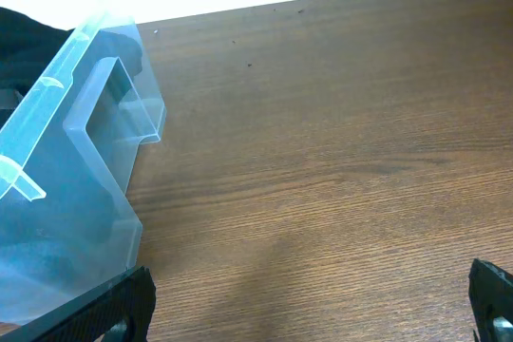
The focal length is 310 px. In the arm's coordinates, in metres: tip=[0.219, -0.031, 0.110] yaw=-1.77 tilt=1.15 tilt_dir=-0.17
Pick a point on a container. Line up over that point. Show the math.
Container: pixel (89, 113)
Going straight down, the gripper lands: below the image
Gap right in the image ≈ -0.136 m
Gap up in the image ≈ 0.118 m
Image right, in the arm's axes = (cos(yaw), sin(yaw)) = (cos(-1.77), sin(-1.77)) = (-0.198, -0.980)
Image up, in the arm's axes = (-sin(yaw), cos(yaw)) = (0.980, -0.198)
Move = gap right * image right + gap up * image up = -0.136 * (-0.198, -0.980) + 0.118 * (0.980, -0.198) = (0.143, 0.110) m
New position = tip + move = (0.219, -0.031) + (0.143, 0.110) = (0.362, 0.079) m
Length of the move = sqrt(0.143^2 + 0.110^2) = 0.180 m
Lined up to begin with (within 0.02 m)? 0.180 >= 0.02, so no
